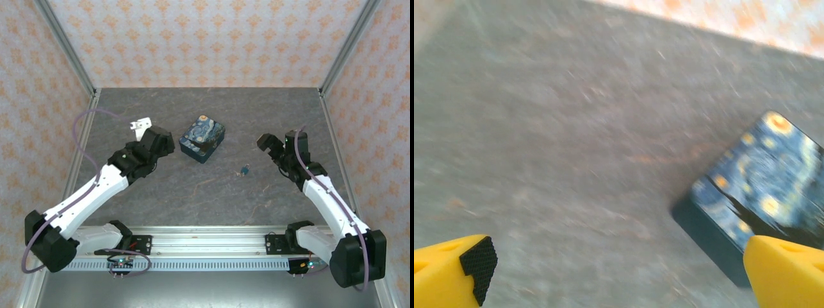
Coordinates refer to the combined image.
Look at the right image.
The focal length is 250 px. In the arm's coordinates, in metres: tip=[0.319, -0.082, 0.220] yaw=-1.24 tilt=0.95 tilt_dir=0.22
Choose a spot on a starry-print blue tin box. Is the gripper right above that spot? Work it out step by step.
Starry-print blue tin box: at (763, 193)
Where the gripper would land: (594, 274)
Gap right in the image ≈ 0.170 m
Gap up in the image ≈ 0.072 m
Image right, in the arm's axes = (cos(yaw), sin(yaw)) = (cos(-1.24), sin(-1.24)) = (0.325, -0.946)
Image up, in the arm's axes = (-sin(yaw), cos(yaw)) = (0.946, 0.325)
Move = gap right × image right + gap up × image up = 0.170 × (0.325, -0.946) + 0.072 × (0.946, 0.325) = (0.123, -0.137) m
Goal = tip + move = (0.319, -0.082) + (0.123, -0.137) = (0.442, -0.219) m
Length of the move = √(0.123² + (-0.137)²) = 0.184 m
Lined up (within 0.02 m)? 0.184 ≥ 0.02, so no
